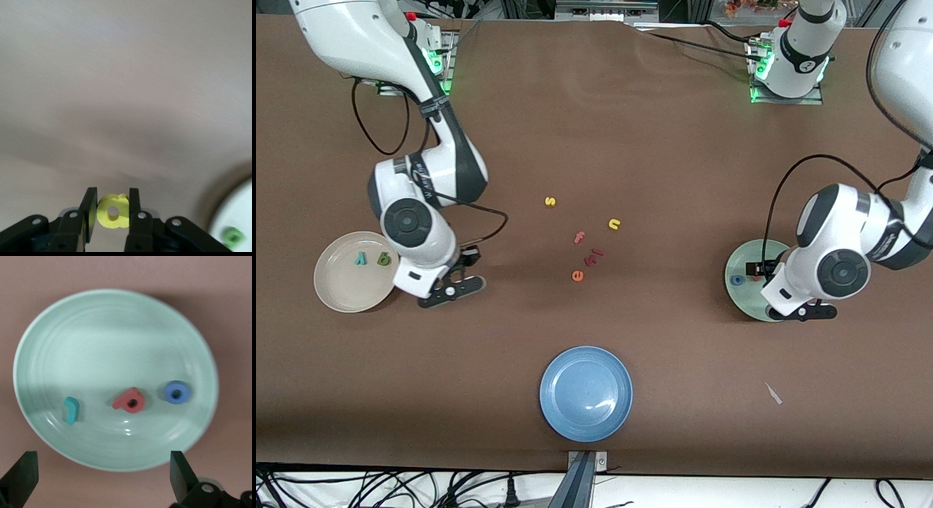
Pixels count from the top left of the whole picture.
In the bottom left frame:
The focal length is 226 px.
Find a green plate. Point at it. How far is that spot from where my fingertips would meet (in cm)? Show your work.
Where the fingertips would meet: pixel (104, 456), depth ≈ 16.4 cm
Green plate: pixel (106, 328), depth ≈ 21.1 cm
Forward = object depth − fingertip depth = 21.1 − 16.4 = 4.7 cm
Right of the fingertips ≈ -0.1 cm
Down from the fingertips ≈ -10.2 cm
Straight-line distance = √(forward² + right² + down²) = √(4.7² + (-0.1)² + (-10.2)²) = 11.2 cm
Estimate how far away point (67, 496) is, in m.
0.322
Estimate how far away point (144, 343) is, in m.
0.214
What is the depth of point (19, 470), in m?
0.124
